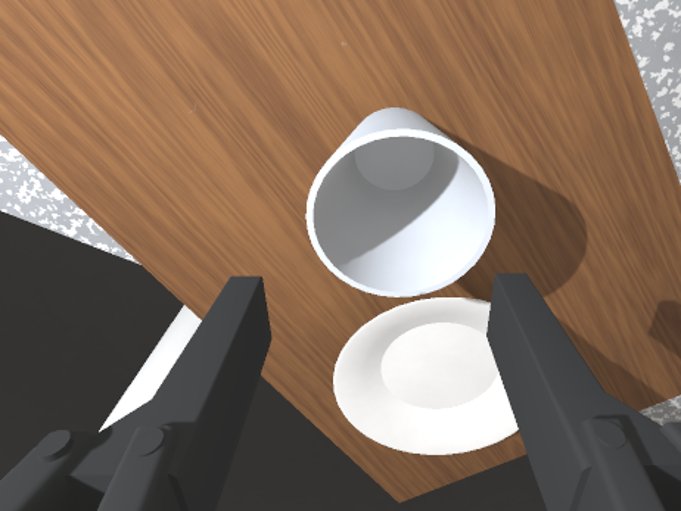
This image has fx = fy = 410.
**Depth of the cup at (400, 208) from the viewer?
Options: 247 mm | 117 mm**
247 mm

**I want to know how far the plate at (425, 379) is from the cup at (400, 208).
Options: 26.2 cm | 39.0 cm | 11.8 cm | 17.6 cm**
17.6 cm

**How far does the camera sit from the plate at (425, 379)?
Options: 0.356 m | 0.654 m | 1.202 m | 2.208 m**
0.356 m

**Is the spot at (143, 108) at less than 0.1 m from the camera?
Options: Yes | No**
No

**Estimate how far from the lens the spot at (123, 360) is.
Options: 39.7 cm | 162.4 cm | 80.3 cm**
162.4 cm

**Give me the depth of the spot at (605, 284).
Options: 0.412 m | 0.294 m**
0.294 m

